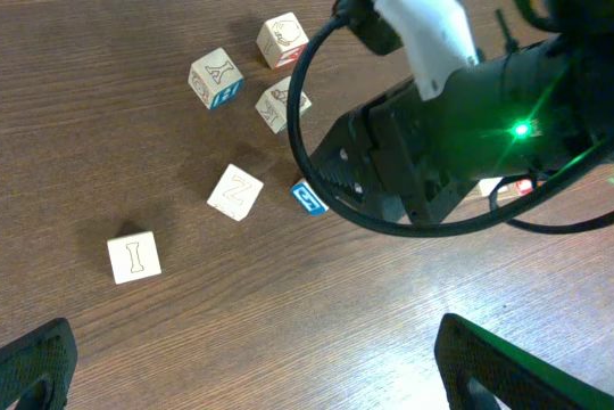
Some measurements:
Measure the sideways offset of the plain-topped block at pixel [283, 39] from the jaws.
Answer: right by 0.022 m
In 3D, how far are the fingertips from the bone-picture block at pixel [132, 249]?
Answer: 0.176 m
From the jaws, how far left or right is the blue-edged block at pixel [298, 189]?
Answer: right by 0.034 m
What's the along-axis gap between the gripper tips and the plain-topped block at pixel [283, 39]?
Answer: 0.269 m
